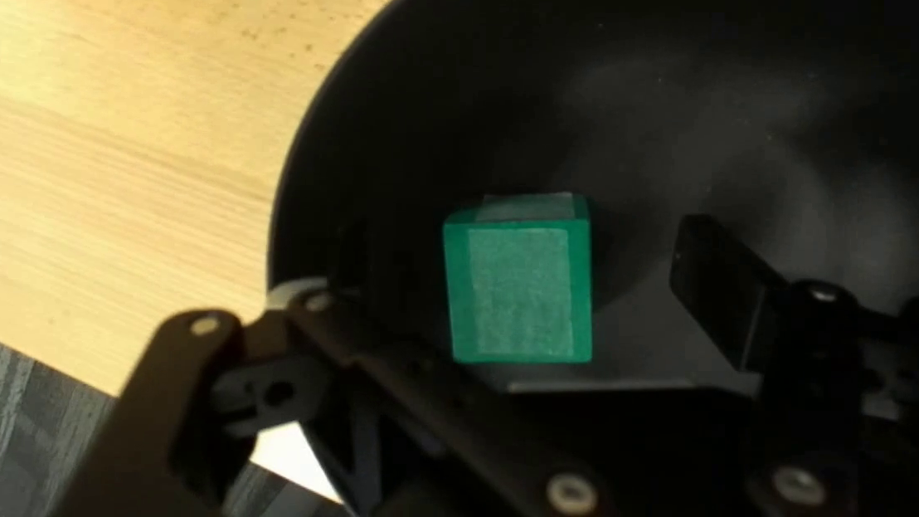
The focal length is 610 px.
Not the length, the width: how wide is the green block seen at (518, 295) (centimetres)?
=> About 3.7 centimetres.
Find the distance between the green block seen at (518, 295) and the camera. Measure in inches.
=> About 6.3 inches.
